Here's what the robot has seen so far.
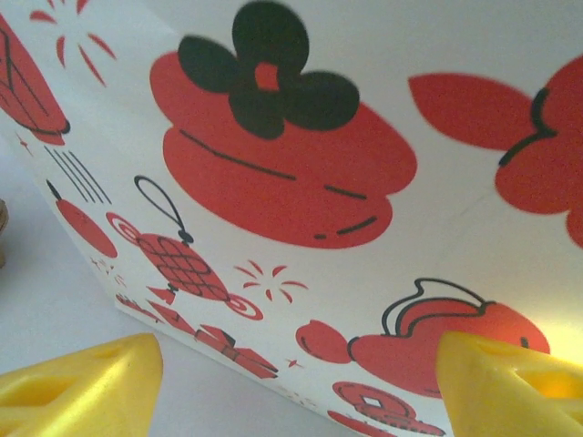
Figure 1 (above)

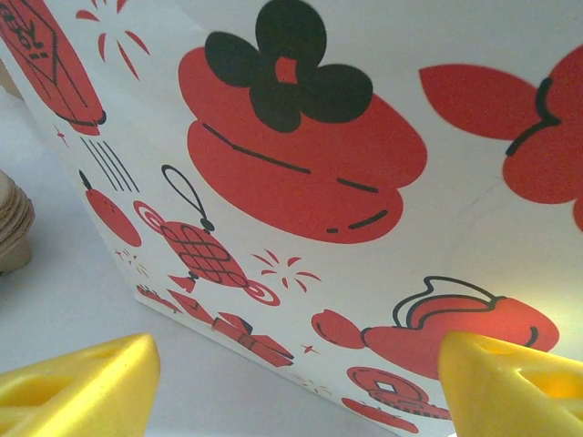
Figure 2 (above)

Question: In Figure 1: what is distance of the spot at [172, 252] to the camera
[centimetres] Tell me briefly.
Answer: Estimated at 13.7 cm.

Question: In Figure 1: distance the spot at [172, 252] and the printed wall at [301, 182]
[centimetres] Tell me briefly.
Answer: My estimate is 7.7 cm.

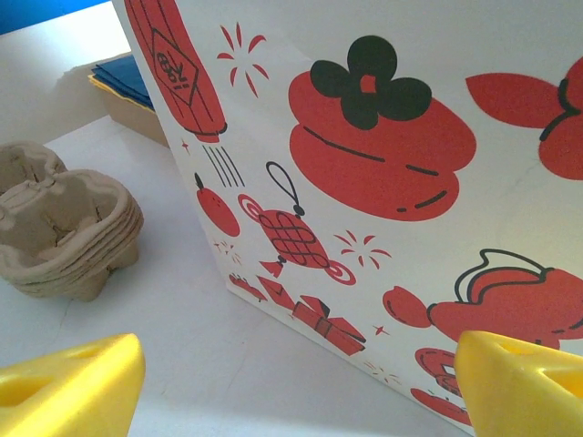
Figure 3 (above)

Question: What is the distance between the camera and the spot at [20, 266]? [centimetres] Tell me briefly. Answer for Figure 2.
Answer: 26.6 cm or so.

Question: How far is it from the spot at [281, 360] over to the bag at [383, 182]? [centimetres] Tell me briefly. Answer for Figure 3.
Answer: That's roughly 17.3 cm.

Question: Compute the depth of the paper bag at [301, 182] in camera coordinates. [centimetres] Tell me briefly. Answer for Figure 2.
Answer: Looks like 9.0 cm.

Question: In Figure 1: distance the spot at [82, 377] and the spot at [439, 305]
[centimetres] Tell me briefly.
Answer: Estimated: 8.1 cm.

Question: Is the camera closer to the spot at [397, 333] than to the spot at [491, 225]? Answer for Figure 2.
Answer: No.

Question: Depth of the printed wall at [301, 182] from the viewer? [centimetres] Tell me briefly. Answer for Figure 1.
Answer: I'd estimate 8.0 cm.

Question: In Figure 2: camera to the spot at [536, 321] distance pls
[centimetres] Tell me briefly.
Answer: Its depth is about 8.8 cm.

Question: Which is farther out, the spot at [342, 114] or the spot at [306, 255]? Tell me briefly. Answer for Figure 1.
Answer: That's the spot at [306, 255].

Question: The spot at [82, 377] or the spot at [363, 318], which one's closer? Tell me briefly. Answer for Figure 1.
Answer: Should be the spot at [82, 377].

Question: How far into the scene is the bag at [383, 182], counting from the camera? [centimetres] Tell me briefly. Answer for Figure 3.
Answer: It's roughly 12.2 cm from the lens.

